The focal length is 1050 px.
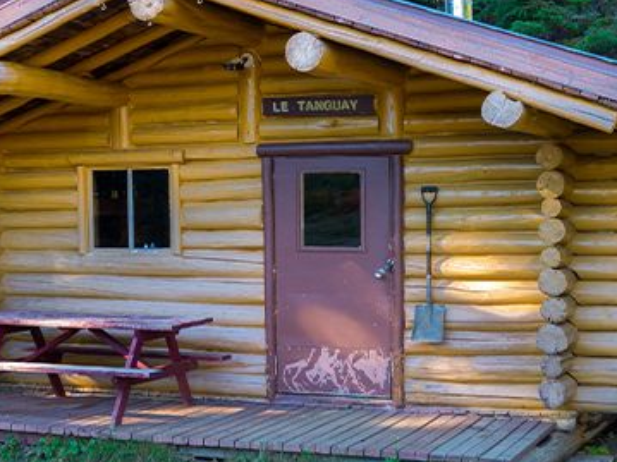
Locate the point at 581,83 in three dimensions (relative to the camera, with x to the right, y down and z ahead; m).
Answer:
(1.79, -0.97, 6.99)

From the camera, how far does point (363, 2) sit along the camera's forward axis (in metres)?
7.53

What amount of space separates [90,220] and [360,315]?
2.84 meters

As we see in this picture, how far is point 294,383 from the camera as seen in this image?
9262 millimetres

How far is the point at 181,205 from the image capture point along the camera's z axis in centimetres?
959

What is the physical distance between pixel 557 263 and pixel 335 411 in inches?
87.3

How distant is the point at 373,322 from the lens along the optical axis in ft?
29.5

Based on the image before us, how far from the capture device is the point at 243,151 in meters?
9.33

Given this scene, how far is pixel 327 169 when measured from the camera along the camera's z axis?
9096mm

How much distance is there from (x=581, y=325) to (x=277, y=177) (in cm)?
282

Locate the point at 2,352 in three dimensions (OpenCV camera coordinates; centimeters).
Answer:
(-305, 122, 1039)

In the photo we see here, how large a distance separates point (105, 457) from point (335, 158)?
3.15 m

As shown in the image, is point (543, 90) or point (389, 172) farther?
point (389, 172)

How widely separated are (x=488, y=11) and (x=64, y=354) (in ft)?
31.7

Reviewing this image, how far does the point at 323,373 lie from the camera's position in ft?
30.0

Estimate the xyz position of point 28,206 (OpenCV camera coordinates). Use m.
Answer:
(-2.75, -0.23, 10.19)

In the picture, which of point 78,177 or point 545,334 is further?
point 78,177

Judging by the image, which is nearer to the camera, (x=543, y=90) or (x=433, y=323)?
(x=543, y=90)

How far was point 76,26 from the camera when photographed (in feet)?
28.0

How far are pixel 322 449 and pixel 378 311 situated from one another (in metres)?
1.79

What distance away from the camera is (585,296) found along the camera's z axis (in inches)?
334
